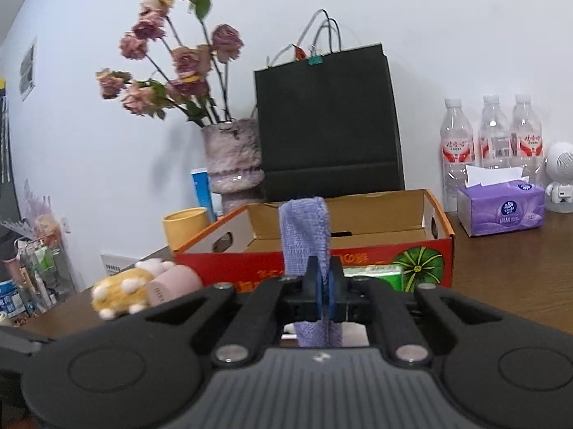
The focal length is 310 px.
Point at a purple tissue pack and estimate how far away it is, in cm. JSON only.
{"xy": [509, 206], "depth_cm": 40.8}
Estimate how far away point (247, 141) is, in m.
0.61
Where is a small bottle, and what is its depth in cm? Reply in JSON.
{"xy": [456, 132], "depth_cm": 51.2}
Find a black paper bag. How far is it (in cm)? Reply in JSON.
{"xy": [328, 124], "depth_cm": 51.8}
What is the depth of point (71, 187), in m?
1.08
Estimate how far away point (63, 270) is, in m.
1.28
